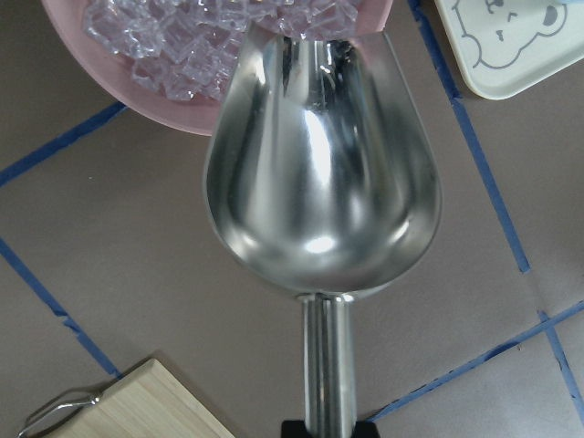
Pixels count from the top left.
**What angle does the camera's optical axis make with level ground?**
71°

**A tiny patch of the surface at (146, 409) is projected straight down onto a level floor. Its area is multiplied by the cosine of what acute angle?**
2°

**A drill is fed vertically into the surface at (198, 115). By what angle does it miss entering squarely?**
75°

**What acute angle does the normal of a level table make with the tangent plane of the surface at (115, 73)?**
11°

